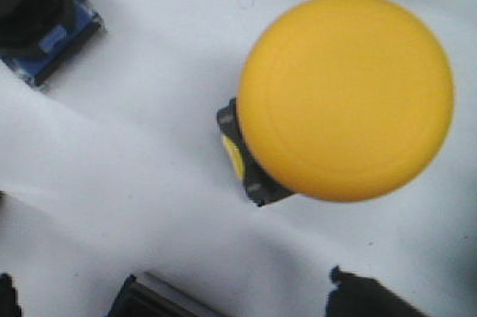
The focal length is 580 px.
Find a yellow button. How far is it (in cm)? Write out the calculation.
Location: (346, 91)
Opposite edges: (237, 97), (452, 97)
Span in pixels = 452 − 237 = 215 px
Actual span ≈ 3.8 cm
Depth = focal length × actual span ÷ span in pixels = 580 × 3.8 ÷ 215 = 10.3 cm
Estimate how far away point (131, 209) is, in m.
0.18
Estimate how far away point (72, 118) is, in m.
0.18
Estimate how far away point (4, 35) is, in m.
0.15
